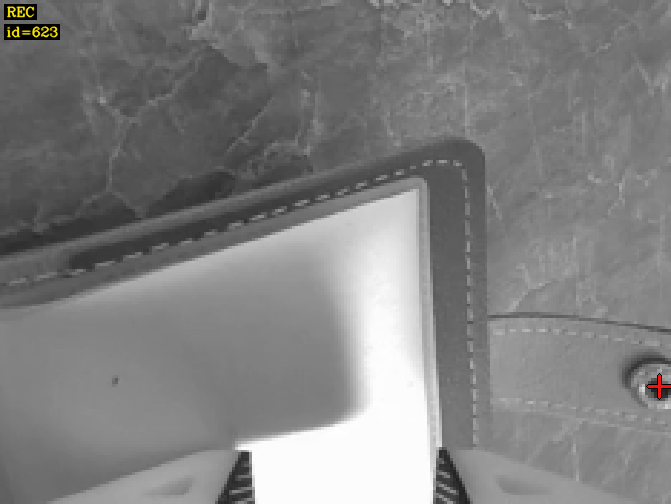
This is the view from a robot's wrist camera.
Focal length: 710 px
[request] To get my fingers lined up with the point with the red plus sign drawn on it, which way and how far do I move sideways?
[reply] right 6.4 centimetres
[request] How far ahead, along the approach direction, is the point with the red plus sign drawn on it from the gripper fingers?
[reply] approximately 4.5 centimetres
